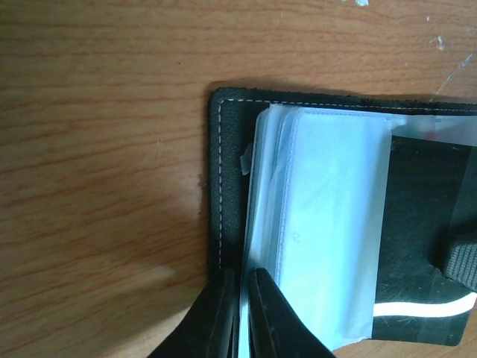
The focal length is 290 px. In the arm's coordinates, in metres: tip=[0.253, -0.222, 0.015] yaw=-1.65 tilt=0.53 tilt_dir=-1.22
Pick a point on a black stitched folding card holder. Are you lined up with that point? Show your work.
Black stitched folding card holder: pixel (426, 264)
Where the gripper would land: (240, 286)
Gap right in the picture ≈ 0.086 m
Gap up in the picture ≈ -0.009 m (as if seen from straight overhead; perspective puts the point's pixel above the landing spot)
Picture right, in the arm's axes = (cos(yaw), sin(yaw)) = (cos(-1.65), sin(-1.65)) = (-0.079, -0.997)
Picture up, in the arm's axes = (-sin(yaw), cos(yaw)) = (0.997, -0.079)
Move = gap right * picture right + gap up * picture up = 0.086 * (-0.079, -0.997) + (-0.009) * (0.997, -0.079) = (-0.016, -0.085) m
New position = tip + move = (0.253, -0.222) + (-0.016, -0.085) = (0.237, -0.307) m
Distance to move = sqrt((-0.016)^2 + (-0.085)^2) = 0.086 m
Lined up (within 0.02 m)? 0.086 >= 0.02, so no
